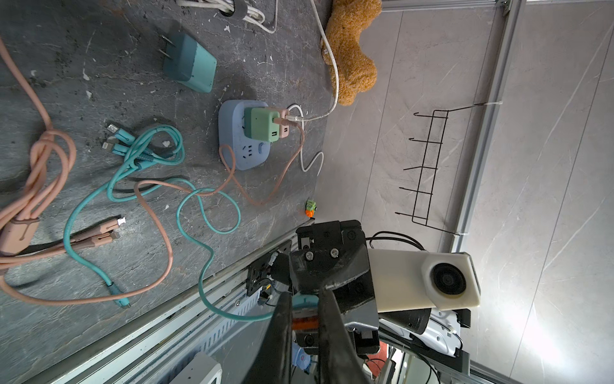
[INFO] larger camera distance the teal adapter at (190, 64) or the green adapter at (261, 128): The green adapter.
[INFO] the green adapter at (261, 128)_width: 2.0 in.
